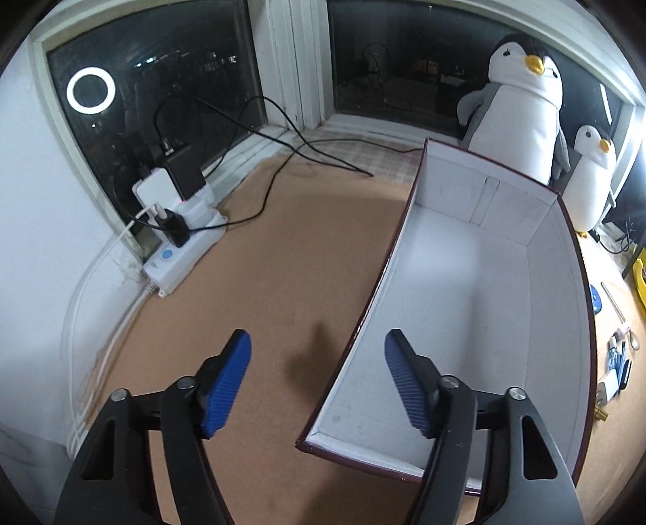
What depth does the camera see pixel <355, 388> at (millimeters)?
About 190 mm.
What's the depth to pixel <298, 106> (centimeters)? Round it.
44 cm.
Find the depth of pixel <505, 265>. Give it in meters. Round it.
Roughly 0.25 m.
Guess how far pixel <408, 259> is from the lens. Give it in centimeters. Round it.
26 cm or so.
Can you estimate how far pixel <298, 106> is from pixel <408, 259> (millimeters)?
About 398 mm.
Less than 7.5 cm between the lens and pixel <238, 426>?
No
